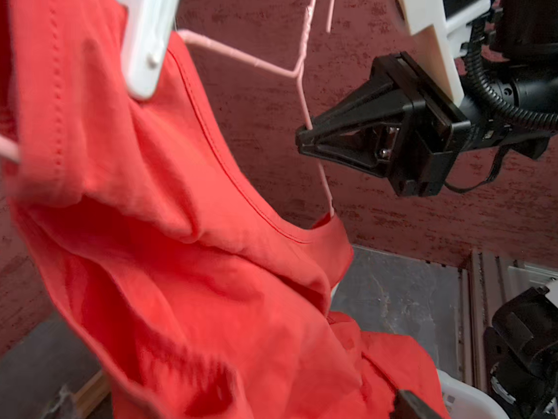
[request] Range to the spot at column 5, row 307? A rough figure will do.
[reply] ~21 inches
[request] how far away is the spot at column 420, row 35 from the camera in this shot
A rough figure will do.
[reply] ~9 inches
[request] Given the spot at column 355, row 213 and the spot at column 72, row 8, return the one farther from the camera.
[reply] the spot at column 355, row 213
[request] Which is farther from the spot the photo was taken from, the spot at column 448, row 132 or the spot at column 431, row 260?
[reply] the spot at column 431, row 260
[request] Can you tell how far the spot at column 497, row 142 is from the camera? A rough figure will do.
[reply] ~11 inches
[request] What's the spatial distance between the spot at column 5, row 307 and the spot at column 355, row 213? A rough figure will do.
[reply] ~30 inches
